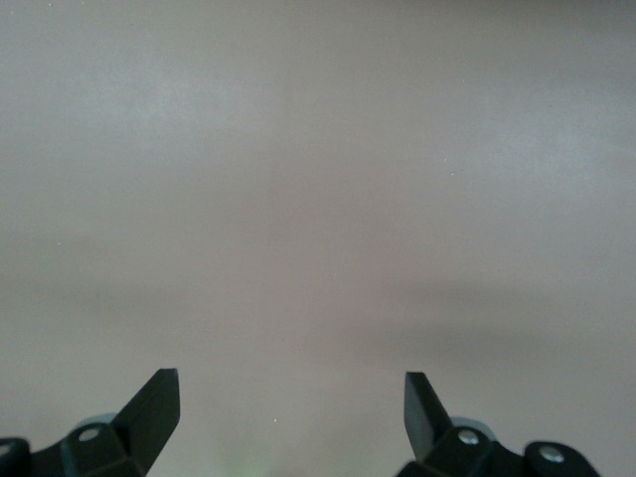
Length of the straight line joining the spot at (109, 269) and the spot at (392, 375)? (Unit: cm)
=> 46.9 cm
In this picture, how far from the camera is the spot at (40, 195)? (Unit: cm)
=> 57.0 cm
The spot at (365, 445) vs the spot at (203, 73), which is nearer the lens?
=> the spot at (203, 73)
